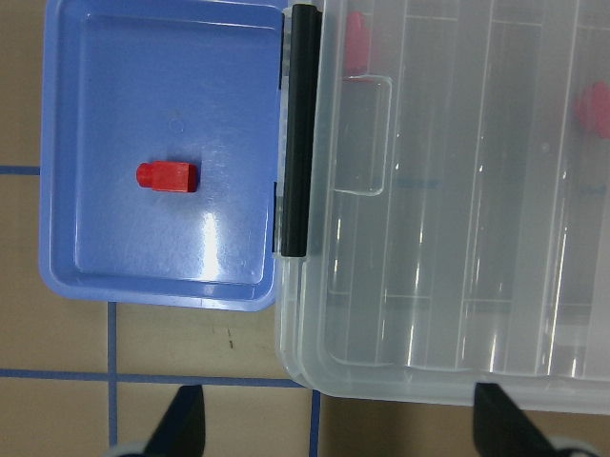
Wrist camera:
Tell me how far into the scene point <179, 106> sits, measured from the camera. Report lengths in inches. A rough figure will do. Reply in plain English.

Relative to the camera, point <179, 106> sits at a depth of 19 inches.

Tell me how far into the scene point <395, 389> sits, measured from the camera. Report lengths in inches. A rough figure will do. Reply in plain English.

Relative to the camera, point <395, 389> sits at a depth of 13 inches.

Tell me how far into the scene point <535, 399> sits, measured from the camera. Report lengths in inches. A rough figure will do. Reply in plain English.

Relative to the camera, point <535, 399> sits at a depth of 13 inches.

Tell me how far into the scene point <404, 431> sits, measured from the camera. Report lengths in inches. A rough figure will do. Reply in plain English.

Relative to the camera, point <404, 431> sits at a depth of 20 inches.

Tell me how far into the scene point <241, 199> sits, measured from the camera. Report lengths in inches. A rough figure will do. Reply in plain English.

Relative to the camera, point <241, 199> sits at a depth of 19 inches.

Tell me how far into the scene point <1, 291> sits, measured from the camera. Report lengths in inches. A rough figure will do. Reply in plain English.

Relative to the camera, point <1, 291> sits at a depth of 20 inches.

